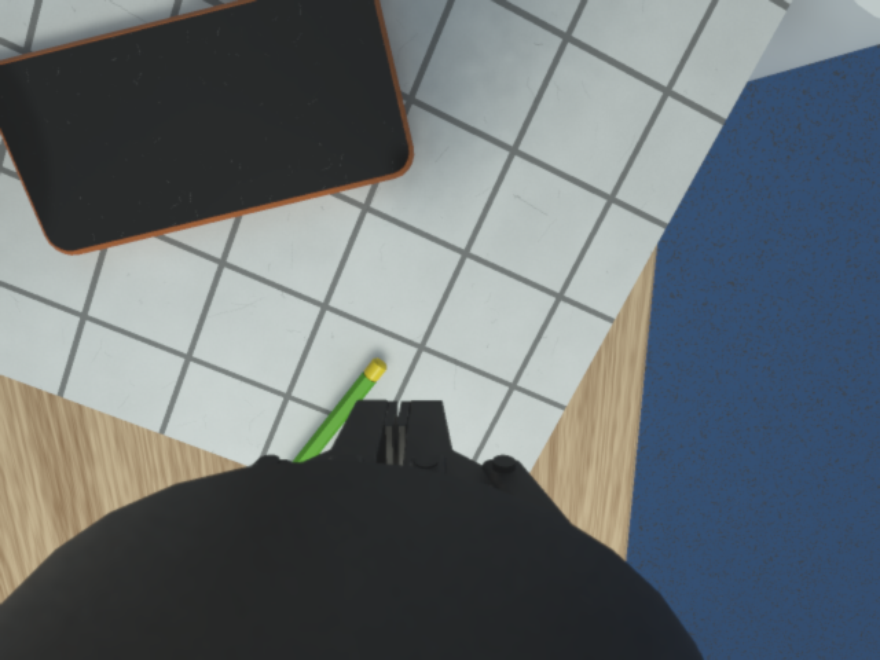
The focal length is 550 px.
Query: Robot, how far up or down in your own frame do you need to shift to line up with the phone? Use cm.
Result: up by 8.5 cm
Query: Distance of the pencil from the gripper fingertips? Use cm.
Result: roughly 10.1 cm
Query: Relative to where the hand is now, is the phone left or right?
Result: left
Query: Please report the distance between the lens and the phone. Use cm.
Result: roughly 20.4 cm
